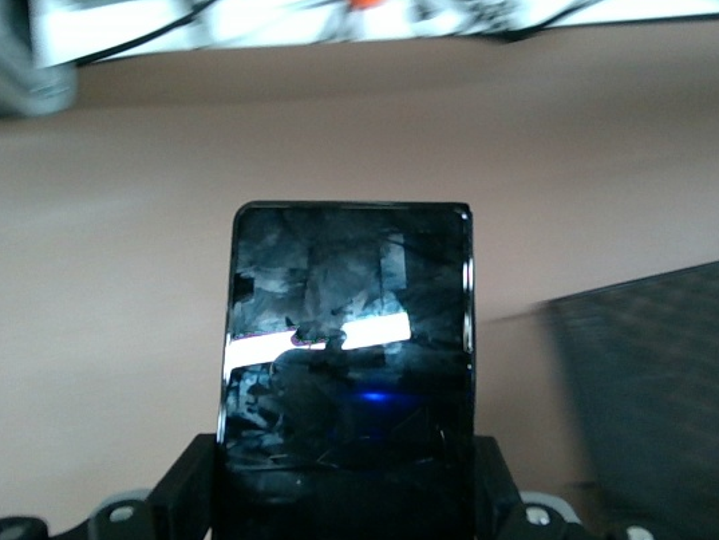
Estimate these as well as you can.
**Guess how far the point at (633, 240) is from the lens.**
roughly 41.1 cm

**Can you tell if the point at (322, 137) is closer to the camera than the point at (437, 294)? (yes/no)**
no

**distance the point at (322, 137) and the point at (493, 288)**
roughly 18.0 cm

**Find the distance between the point at (392, 378) and the camera.**
roughly 15.1 cm

